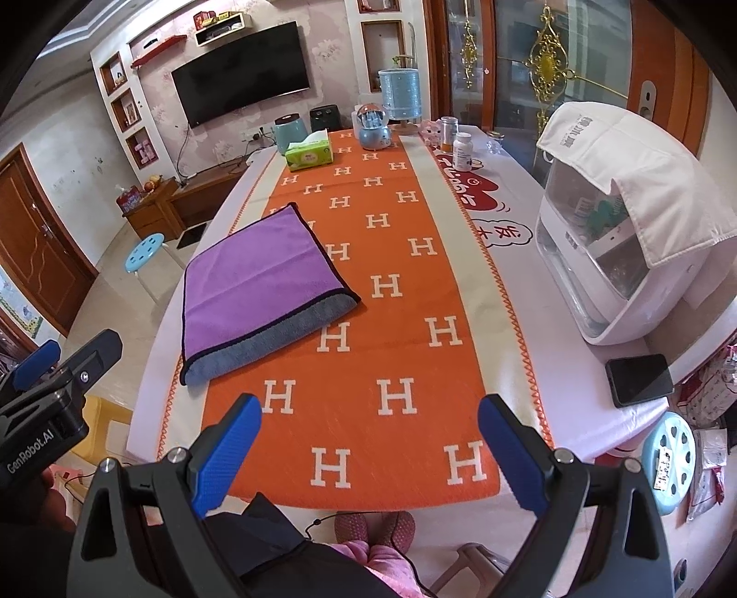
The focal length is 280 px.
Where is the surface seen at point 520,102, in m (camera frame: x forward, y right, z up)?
(0.582, 0.460, 0.653)

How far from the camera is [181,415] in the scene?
33.1cm

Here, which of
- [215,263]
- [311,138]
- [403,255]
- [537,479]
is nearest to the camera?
[537,479]

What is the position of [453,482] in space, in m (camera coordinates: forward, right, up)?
(0.256, 0.090, -0.179)

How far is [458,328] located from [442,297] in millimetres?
58

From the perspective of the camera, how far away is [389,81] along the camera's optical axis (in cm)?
67.6

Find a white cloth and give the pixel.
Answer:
(636, 184)

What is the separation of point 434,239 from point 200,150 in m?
2.59

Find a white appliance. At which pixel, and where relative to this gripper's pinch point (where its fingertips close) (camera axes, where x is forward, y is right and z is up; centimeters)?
(594,285), offset (14.0, 28.2, 7.5)

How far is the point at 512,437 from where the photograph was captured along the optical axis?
0.08m

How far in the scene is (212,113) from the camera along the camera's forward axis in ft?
5.29

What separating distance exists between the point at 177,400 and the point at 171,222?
7.873 feet

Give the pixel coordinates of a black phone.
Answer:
(640, 380)

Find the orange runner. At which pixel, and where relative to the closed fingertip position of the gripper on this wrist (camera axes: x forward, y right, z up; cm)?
(396, 350), offset (23.2, 3.4, -0.8)

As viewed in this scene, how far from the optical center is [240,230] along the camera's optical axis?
1.883 feet

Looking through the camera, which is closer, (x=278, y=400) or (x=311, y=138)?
(x=278, y=400)

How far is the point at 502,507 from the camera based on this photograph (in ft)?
2.53

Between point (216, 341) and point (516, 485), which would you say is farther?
point (216, 341)

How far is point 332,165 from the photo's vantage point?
0.73m

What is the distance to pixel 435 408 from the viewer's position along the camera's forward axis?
1.016 feet

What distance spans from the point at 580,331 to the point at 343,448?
1.219 ft
